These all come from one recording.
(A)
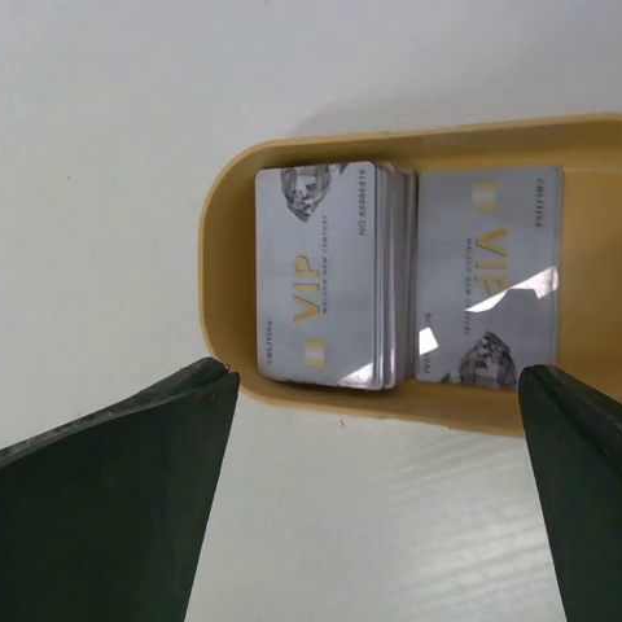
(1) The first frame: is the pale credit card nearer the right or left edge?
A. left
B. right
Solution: B.
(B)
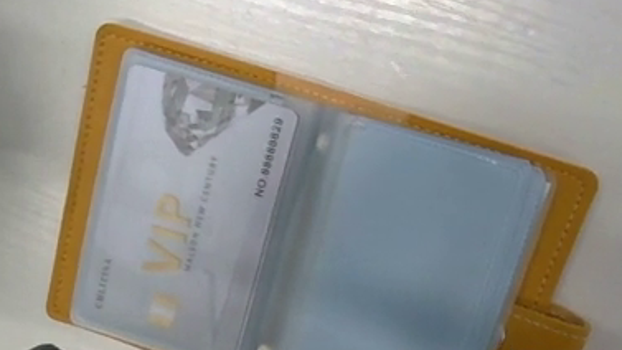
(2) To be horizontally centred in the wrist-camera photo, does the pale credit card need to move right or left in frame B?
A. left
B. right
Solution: B.
